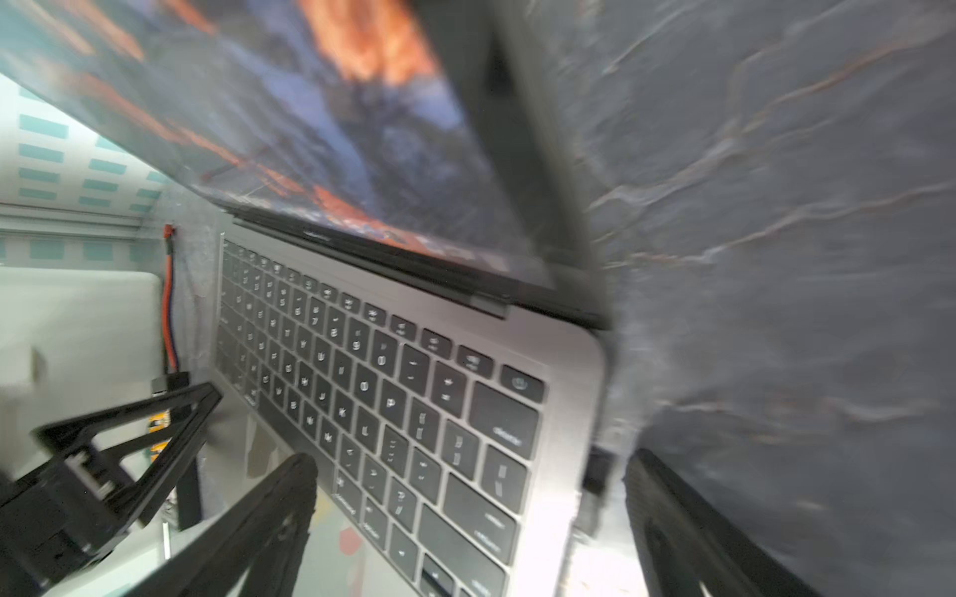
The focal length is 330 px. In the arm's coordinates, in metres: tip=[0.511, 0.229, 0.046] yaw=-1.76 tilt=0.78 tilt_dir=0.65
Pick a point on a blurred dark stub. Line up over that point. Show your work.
Blurred dark stub: at (600, 469)
Going straight down, the gripper lands at: (511, 451)
Gap right in the image ≈ 0.028 m
Gap up in the image ≈ 0.001 m
Image right, in the arm's axes = (cos(yaw), sin(yaw)) = (cos(-1.76), sin(-1.76)) = (-0.188, -0.982)
Image up, in the arm's axes = (-sin(yaw), cos(yaw)) = (0.982, -0.188)
Move = gap right * image right + gap up * image up = 0.028 * (-0.188, -0.982) + 0.001 * (0.982, -0.188) = (-0.004, -0.028) m
Target = tip + move = (0.511, 0.229) + (-0.004, -0.028) = (0.507, 0.201) m
Distance to move = sqrt((-0.004)^2 + (-0.028)^2) = 0.028 m
Lined up to begin with (within 0.02 m)? 0.028 >= 0.02, so no
